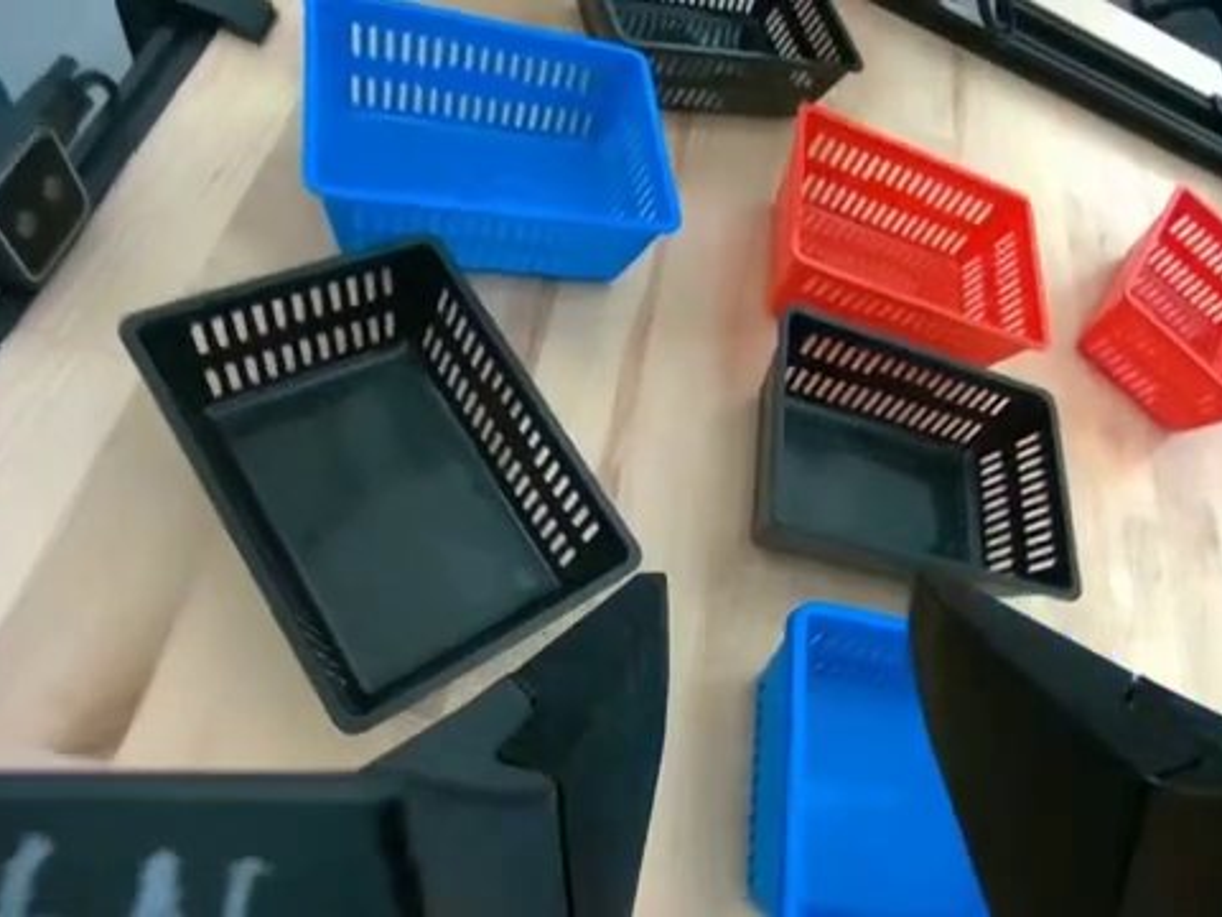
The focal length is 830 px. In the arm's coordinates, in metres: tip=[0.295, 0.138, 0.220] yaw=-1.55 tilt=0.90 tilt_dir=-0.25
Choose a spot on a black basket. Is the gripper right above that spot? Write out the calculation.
Black basket: at (413, 508)
Where the gripper would land: (543, 796)
Error right in the picture ≈ -0.062 m
Error up in the picture ≈ 0.102 m
Picture right, in the arm's axes = (cos(yaw), sin(yaw)) = (cos(-1.55), sin(-1.55)) = (0.021, -1.000)
Picture up, in the arm's axes = (-sin(yaw), cos(yaw)) = (1.000, 0.021)
Move = error right × picture right + error up × picture up = -0.062 × (0.021, -1.000) + 0.102 × (1.000, 0.021) = (0.101, 0.064) m
Target = tip + move = (0.295, 0.138) + (0.101, 0.064) = (0.396, 0.202) m
Distance to move = √(0.101² + 0.064²) = 0.120 m
Lined up (within 0.02 m)? 0.120 ≥ 0.02, so no
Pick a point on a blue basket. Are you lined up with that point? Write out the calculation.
Blue basket: at (482, 118)
Where the gripper would land: (543, 796)
Error right in the picture ≈ -0.065 m
Error up in the picture ≈ 0.309 m
Picture right, in the arm's axes = (cos(yaw), sin(yaw)) = (cos(-1.55), sin(-1.55)) = (0.021, -1.000)
Picture up, in the arm's axes = (-sin(yaw), cos(yaw)) = (1.000, 0.021)
Move = error right × picture right + error up × picture up = -0.065 × (0.021, -1.000) + 0.309 × (1.000, 0.021) = (0.308, 0.071) m
Target = tip + move = (0.295, 0.138) + (0.308, 0.071) = (0.603, 0.209) m
Distance to move = √(0.308² + 0.071²) = 0.316 m
Lined up (within 0.02 m)? 0.316 ≥ 0.02, so no
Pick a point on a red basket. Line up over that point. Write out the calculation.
Red basket: at (905, 253)
Where the gripper would land: (543, 796)
Error right in the picture ≈ 0.184 m
Error up in the picture ≈ 0.311 m
Picture right, in the arm's axes = (cos(yaw), sin(yaw)) = (cos(-1.55), sin(-1.55)) = (0.021, -1.000)
Picture up, in the arm's axes = (-sin(yaw), cos(yaw)) = (1.000, 0.021)
Move = error right × picture right + error up × picture up = 0.184 × (0.021, -1.000) + 0.311 × (1.000, 0.021) = (0.315, -0.177) m
Target = tip + move = (0.295, 0.138) + (0.315, -0.177) = (0.610, -0.039) m
Distance to move = √(0.315² + (-0.177)²) = 0.361 m
Already lined up (within 0.02 m)? 0.361 ≥ 0.02, so no
